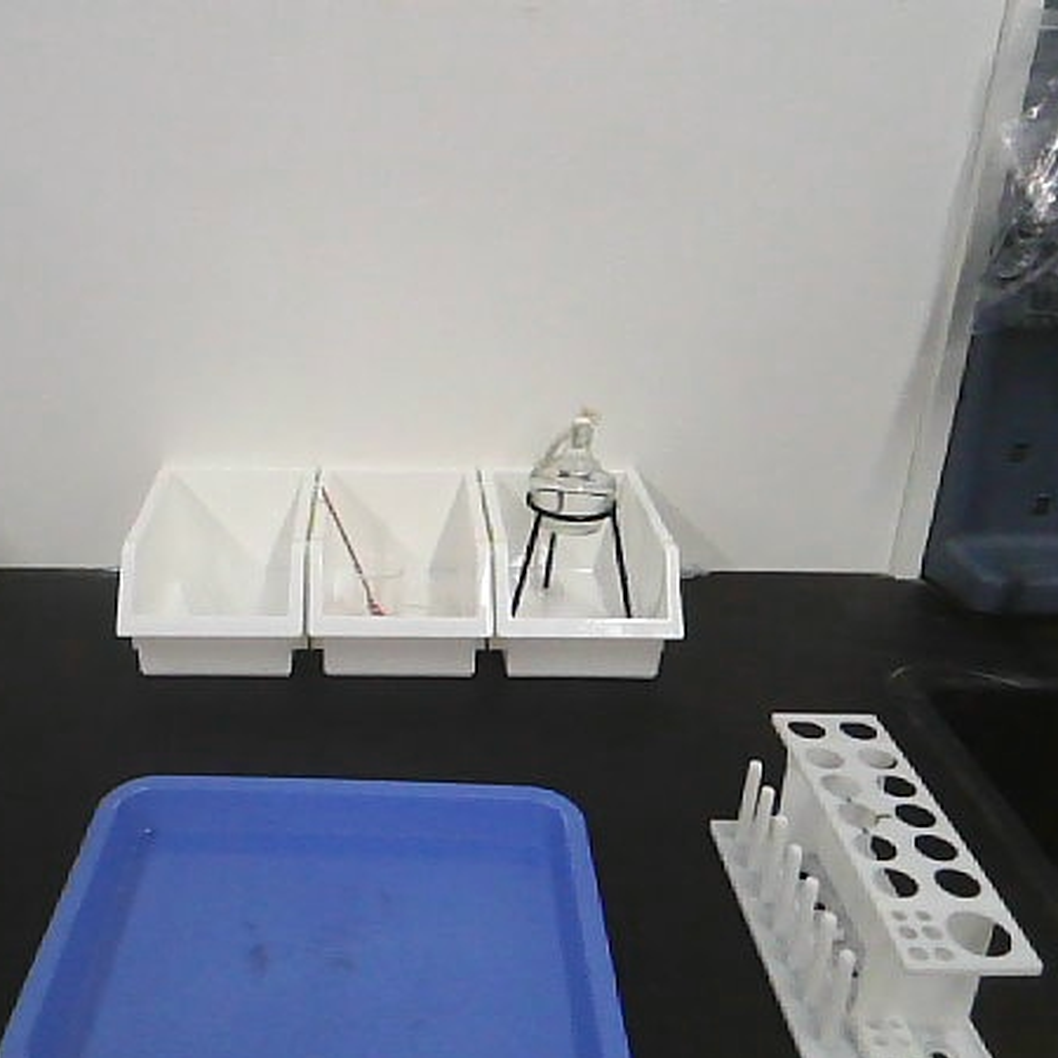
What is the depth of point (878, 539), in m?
1.174
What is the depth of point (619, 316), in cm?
107.5
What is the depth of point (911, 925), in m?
0.614
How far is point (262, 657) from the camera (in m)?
0.986
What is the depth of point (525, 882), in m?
0.770
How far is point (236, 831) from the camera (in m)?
0.809
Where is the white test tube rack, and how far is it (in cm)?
(878, 918), 62.0 cm
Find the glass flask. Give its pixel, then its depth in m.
(574, 485), 1.018 m
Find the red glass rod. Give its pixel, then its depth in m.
(356, 558), 1.144 m
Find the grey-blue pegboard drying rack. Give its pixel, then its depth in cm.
(1021, 520), 112.8 cm
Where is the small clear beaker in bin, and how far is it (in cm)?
(360, 588), 111.4 cm
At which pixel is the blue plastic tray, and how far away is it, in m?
(243, 936), 0.725 m
